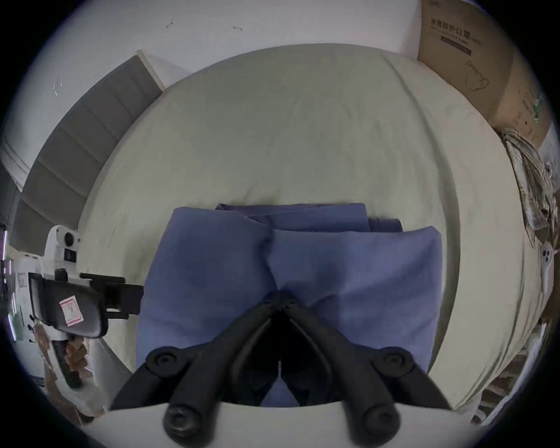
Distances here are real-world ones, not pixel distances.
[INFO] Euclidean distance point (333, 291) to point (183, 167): 24.2cm.
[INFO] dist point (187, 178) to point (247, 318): 19.3cm.
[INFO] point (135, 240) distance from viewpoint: 17.8cm.
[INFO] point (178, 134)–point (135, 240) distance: 21.1cm.
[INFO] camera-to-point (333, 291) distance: 12.3cm.
